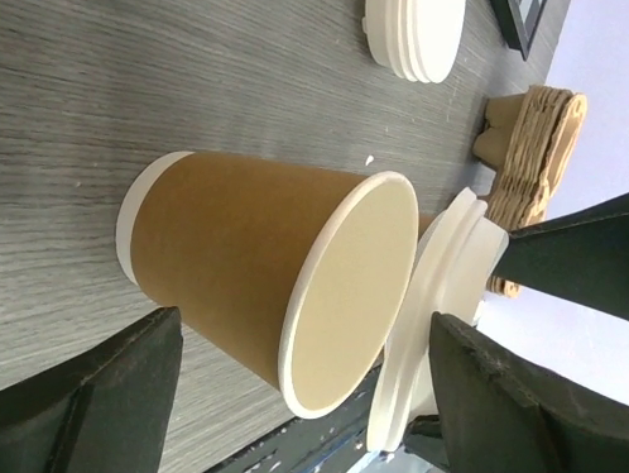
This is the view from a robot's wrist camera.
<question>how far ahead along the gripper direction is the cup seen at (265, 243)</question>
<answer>Approx. 0.024 meters.</answer>
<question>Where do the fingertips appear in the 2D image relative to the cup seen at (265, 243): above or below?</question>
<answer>Below.</answer>
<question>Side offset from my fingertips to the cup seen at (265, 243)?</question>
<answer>Left: 0.011 meters.</answer>
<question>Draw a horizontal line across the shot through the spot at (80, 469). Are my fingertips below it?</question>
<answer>No.</answer>
